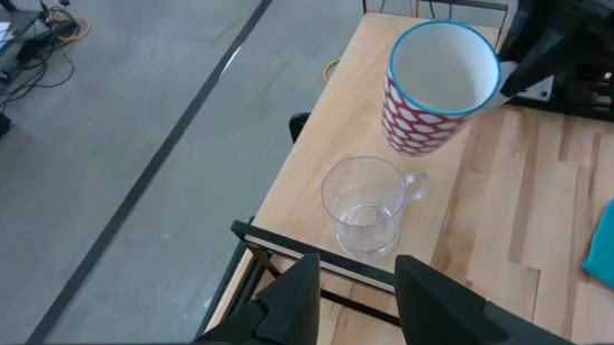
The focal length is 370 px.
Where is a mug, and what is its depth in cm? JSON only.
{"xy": [448, 73], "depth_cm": 31.1}
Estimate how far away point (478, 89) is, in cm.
29.3
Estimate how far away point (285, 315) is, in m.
0.068
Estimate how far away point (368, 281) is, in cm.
33.7
